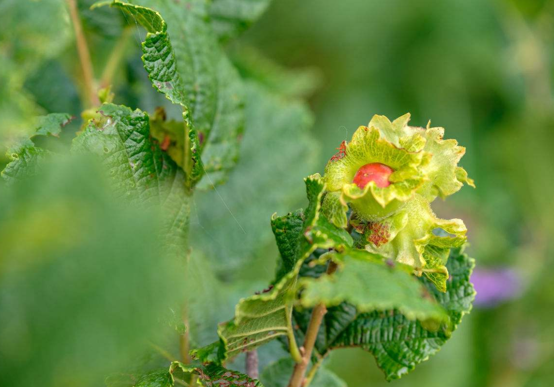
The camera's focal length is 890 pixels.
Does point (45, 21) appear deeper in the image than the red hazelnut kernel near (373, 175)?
Yes.
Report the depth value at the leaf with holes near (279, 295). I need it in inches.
10.1 in.
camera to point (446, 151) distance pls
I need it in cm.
25.7 cm.
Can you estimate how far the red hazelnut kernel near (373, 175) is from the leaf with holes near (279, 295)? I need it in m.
0.044 m.
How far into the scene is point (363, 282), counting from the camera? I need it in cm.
22.6 cm.
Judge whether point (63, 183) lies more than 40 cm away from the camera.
No.
